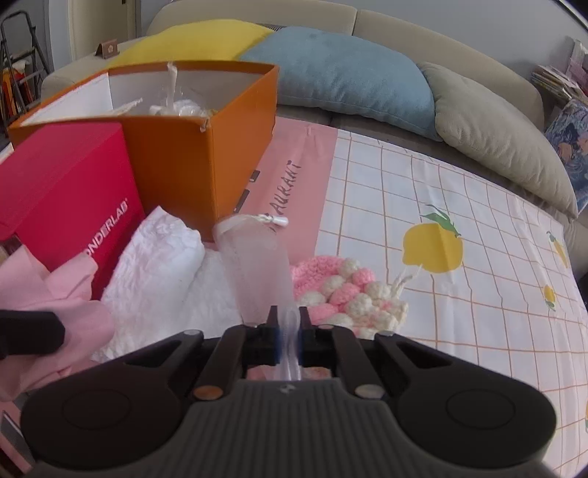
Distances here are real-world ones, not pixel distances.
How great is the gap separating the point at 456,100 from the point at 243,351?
0.558 meters

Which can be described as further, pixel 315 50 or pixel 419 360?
pixel 315 50

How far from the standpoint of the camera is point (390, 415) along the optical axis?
0.146ft

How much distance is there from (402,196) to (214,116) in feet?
0.815

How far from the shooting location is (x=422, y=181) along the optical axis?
35.1 cm

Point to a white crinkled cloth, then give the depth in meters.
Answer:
(162,268), 0.167 meters

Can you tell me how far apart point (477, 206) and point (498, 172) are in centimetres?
18.2

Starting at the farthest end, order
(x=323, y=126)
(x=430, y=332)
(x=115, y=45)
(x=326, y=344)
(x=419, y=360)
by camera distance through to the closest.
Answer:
(x=115, y=45)
(x=323, y=126)
(x=430, y=332)
(x=326, y=344)
(x=419, y=360)

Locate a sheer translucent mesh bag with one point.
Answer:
(254, 265)

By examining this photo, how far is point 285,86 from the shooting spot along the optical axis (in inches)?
16.95

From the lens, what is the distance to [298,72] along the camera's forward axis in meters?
0.417

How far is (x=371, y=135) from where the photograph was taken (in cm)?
46.6

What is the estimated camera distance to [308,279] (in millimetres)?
198

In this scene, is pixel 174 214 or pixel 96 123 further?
pixel 174 214

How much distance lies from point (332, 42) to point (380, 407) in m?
0.668

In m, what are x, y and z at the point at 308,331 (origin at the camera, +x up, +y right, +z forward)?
(-0.031, 0.007, 0.100)

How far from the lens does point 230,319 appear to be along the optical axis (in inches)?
6.72

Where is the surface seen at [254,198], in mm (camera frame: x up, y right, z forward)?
(52, -37, 282)

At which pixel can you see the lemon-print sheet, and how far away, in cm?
[459, 302], 22.5 cm

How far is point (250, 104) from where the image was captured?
0.720 ft
